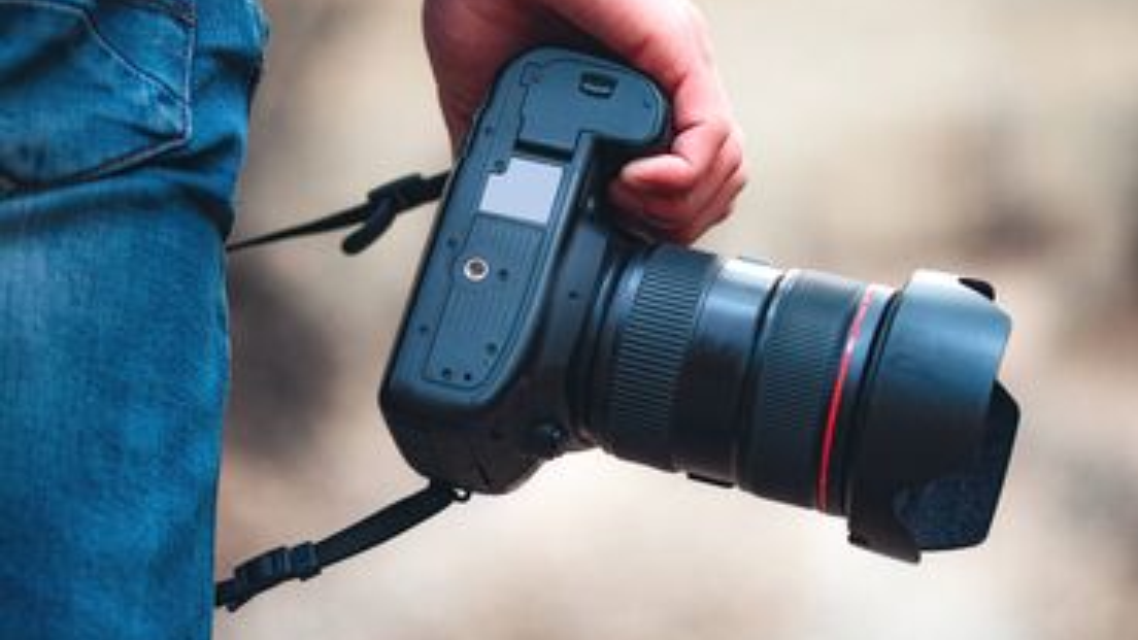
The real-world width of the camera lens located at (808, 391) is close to 79 millimetres.
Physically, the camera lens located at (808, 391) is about 148 millimetres in length.
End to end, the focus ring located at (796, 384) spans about 78 millimetres.
